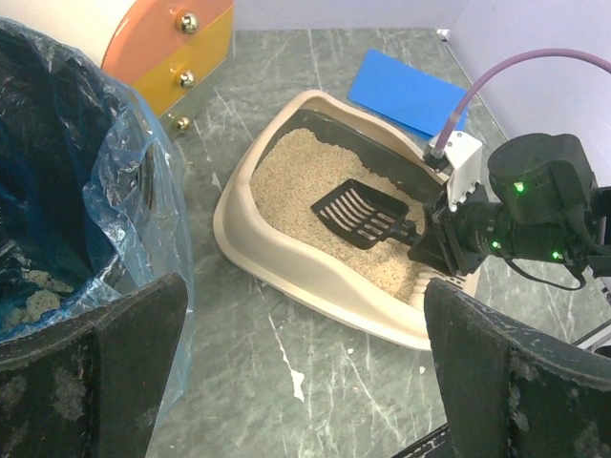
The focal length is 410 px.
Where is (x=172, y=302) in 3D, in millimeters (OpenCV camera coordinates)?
(-43, 24, 135)

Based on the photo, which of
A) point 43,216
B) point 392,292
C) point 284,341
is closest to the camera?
point 43,216

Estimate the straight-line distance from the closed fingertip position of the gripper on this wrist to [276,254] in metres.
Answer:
0.33

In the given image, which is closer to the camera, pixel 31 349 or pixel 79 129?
pixel 31 349

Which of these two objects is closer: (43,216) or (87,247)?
(87,247)

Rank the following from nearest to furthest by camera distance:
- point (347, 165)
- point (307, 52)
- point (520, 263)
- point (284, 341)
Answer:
point (284, 341)
point (347, 165)
point (520, 263)
point (307, 52)

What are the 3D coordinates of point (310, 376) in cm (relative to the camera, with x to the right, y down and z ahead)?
(0.7, 18.2, 50.7)

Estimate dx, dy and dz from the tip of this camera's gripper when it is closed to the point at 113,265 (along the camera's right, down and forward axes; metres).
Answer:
(-0.105, 0.002, 0.080)

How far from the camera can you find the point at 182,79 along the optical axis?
46.7 cm

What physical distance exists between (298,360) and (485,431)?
438mm

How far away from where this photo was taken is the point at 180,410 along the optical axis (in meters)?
0.45

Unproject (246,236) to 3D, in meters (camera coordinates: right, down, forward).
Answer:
(-0.067, 0.008, 0.477)

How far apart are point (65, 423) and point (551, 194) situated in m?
0.36

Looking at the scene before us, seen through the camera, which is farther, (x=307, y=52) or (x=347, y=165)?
(x=307, y=52)

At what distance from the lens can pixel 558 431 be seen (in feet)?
0.21

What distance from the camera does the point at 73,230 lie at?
0.38 meters

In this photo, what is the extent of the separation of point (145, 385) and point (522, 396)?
0.10 metres

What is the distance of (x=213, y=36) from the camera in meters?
0.49

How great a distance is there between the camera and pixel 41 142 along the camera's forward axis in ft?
1.07

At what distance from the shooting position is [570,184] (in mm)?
322

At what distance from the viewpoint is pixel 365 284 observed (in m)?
0.47

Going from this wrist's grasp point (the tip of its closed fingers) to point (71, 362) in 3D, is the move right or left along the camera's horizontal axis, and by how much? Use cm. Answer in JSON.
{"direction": "left", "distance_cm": 4.5}

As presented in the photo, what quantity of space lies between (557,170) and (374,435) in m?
0.37

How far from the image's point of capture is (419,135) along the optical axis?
0.75 meters

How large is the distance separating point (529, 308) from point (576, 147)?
414mm

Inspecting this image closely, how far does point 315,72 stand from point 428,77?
9.38 inches

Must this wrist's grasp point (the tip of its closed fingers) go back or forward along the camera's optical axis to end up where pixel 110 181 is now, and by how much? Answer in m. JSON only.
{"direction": "forward", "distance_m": 0.097}
